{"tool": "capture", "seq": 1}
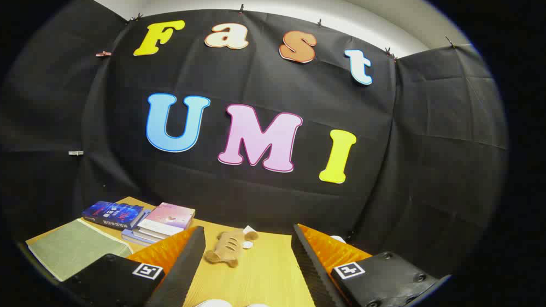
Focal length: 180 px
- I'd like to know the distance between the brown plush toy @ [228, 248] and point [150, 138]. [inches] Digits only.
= 28.8
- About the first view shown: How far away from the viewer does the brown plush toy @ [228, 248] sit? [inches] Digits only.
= 19.9
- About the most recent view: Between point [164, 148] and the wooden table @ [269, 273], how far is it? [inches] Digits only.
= 31.8
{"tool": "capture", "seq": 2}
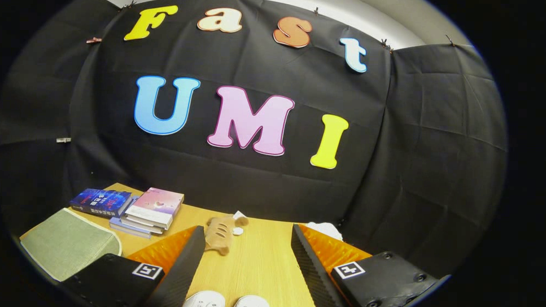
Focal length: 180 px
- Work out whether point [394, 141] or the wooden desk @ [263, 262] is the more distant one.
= point [394, 141]
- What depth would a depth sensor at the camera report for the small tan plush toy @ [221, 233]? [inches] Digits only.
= 20.3
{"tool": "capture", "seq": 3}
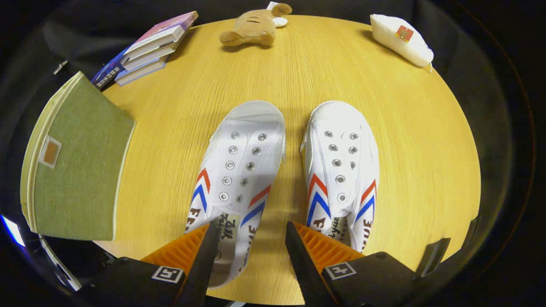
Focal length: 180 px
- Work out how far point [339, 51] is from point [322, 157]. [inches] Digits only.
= 12.3
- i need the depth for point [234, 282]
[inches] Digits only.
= 6.4
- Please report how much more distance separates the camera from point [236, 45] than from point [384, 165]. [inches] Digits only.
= 4.0
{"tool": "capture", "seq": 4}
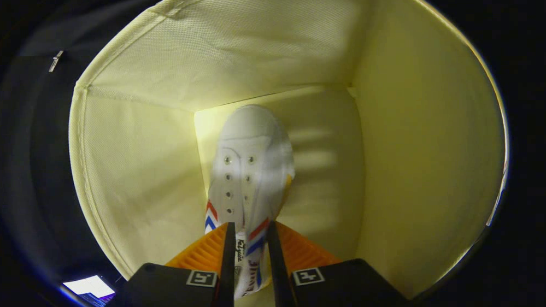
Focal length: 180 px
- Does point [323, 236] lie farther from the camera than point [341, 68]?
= yes
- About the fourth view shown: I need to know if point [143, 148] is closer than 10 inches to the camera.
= yes
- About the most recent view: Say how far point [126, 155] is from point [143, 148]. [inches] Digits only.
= 0.9
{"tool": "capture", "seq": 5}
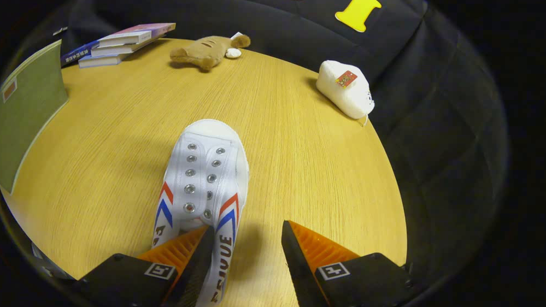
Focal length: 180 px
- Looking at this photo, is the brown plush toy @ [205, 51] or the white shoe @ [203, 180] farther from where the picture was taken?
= brown plush toy
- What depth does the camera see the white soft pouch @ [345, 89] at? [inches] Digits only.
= 14.8
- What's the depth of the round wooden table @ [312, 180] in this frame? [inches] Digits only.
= 9.9
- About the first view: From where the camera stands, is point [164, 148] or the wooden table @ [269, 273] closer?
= wooden table @ [269, 273]
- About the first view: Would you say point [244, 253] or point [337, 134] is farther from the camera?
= point [337, 134]
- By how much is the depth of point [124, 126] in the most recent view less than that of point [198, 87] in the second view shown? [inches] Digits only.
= 21.7
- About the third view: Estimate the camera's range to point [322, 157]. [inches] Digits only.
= 7.1
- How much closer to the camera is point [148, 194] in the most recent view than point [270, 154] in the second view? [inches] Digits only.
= 27.4
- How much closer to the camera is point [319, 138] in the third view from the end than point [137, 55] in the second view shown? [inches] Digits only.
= 17.7
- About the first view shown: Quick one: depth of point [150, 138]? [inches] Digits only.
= 30.8
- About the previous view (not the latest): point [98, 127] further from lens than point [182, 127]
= no
